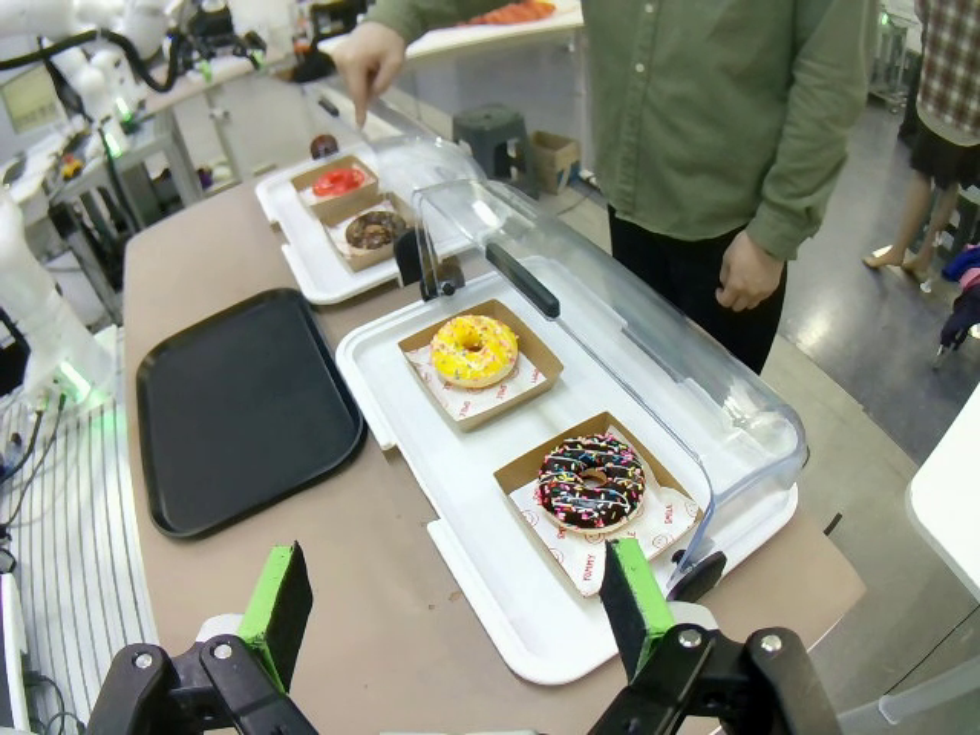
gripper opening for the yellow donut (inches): 3.6
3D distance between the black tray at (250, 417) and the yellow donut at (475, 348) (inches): 10.8
